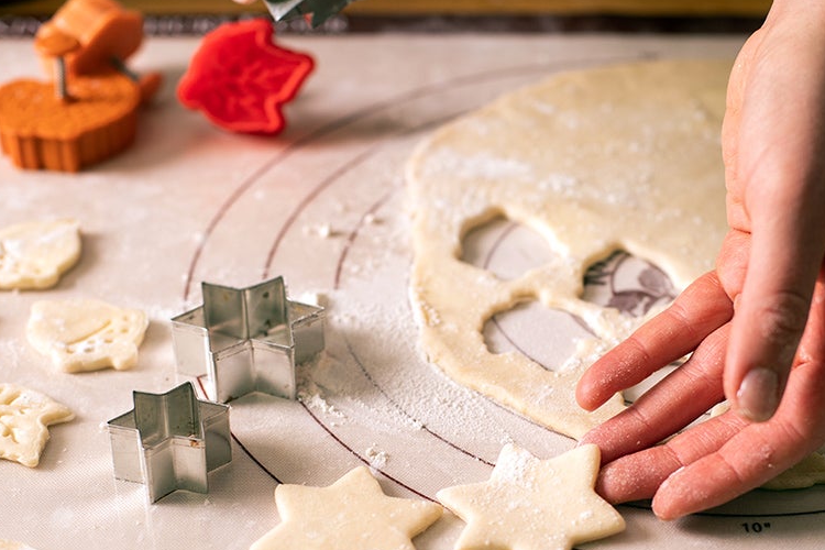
How far does the orange plastic cookie stamp seen at (76, 89) sit from the small metal star cookie cutter seen at (248, 339)?
about 173 mm

How far does the spot at pixel (23, 367) sit from the star-shaped dough cutout seen at (347, 530)?
about 129 mm

How far does the red plastic cookie cutter seen at (243, 77) sit from the spot at pixel (305, 447)?
about 192 mm

